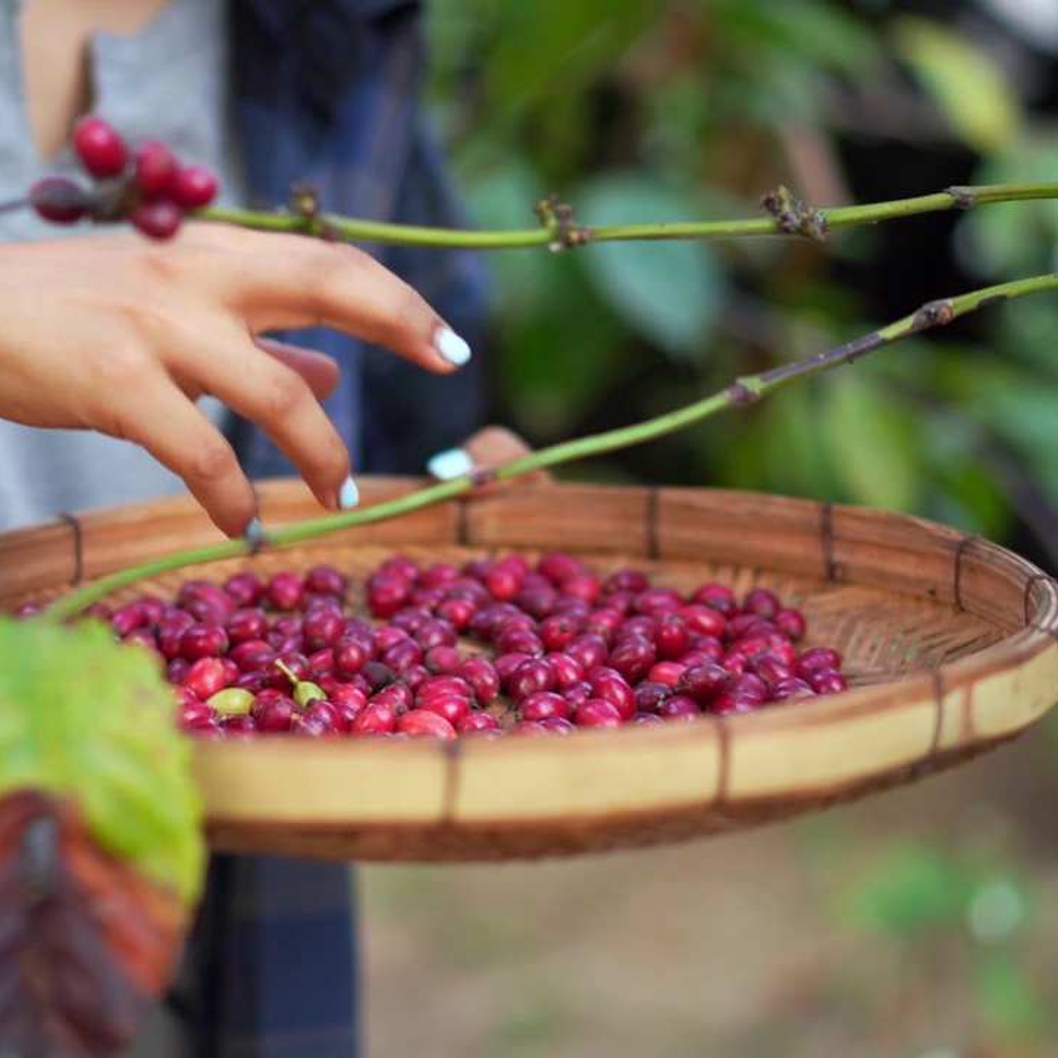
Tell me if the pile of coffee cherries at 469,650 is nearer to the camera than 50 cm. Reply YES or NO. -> NO
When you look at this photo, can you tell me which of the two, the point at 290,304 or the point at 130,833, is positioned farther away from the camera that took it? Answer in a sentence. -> Of the point at 290,304 and the point at 130,833, the more remote from the camera is the point at 290,304.
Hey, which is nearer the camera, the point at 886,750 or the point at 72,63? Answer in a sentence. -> The nearer to the camera, of the point at 886,750 and the point at 72,63, is the point at 886,750.
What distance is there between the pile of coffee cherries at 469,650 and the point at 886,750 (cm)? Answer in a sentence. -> Measured point to point, the pile of coffee cherries at 469,650 and the point at 886,750 are 29.3 cm apart.
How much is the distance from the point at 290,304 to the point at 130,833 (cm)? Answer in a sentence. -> The direct distance between the point at 290,304 and the point at 130,833 works out to 21.3 cm.
